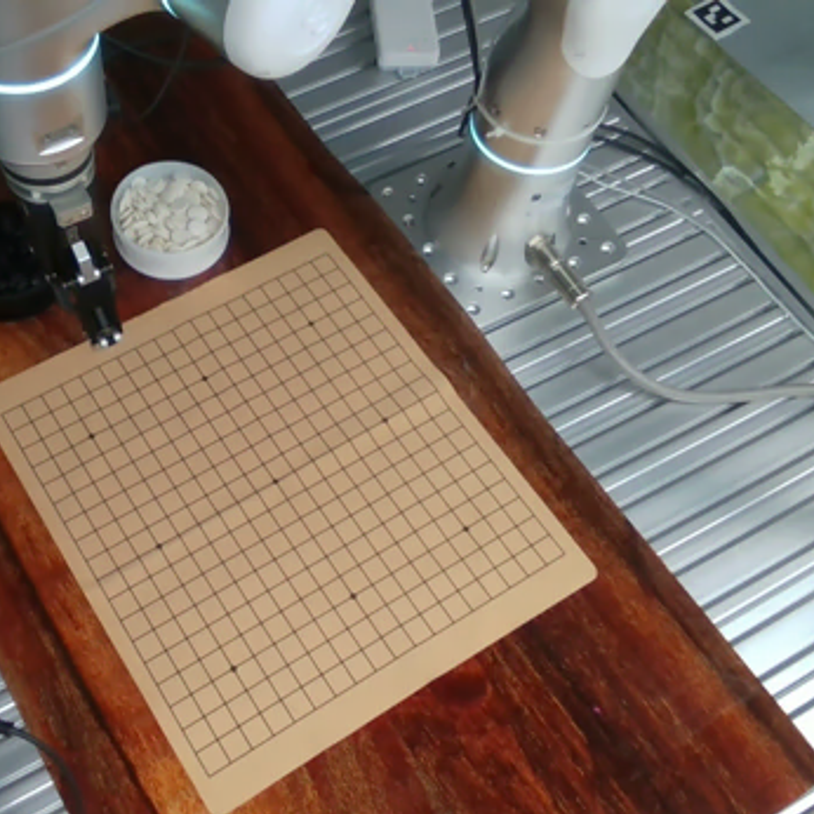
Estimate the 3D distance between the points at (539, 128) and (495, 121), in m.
0.047
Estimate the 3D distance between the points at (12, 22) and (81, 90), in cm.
8.2
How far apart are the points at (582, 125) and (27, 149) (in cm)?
56.1
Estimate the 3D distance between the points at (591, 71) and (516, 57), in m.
0.069
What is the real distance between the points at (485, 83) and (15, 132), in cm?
52.5
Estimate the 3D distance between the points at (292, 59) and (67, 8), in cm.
13.7
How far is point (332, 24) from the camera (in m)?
0.652
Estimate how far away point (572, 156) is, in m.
1.067
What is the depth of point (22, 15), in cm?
62.8
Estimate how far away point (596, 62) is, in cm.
94.9
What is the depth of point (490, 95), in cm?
103.9
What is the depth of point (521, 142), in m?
1.046
